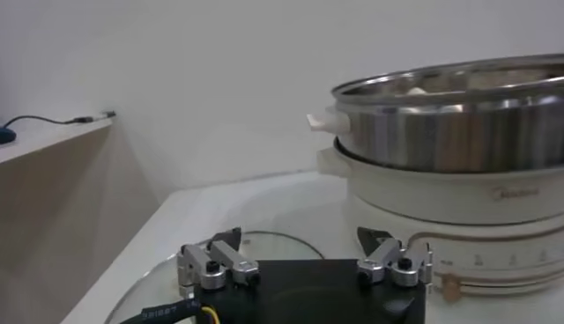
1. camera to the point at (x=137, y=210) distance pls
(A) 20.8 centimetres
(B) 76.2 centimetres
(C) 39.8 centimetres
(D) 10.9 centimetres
B
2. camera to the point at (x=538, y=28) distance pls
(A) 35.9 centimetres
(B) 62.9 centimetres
B
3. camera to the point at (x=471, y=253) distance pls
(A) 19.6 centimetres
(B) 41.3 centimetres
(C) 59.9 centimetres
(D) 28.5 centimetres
D
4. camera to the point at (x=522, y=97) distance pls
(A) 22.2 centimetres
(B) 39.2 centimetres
A
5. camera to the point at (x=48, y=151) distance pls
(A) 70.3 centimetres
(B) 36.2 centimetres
A
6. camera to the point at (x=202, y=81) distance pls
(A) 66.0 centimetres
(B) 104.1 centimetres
A
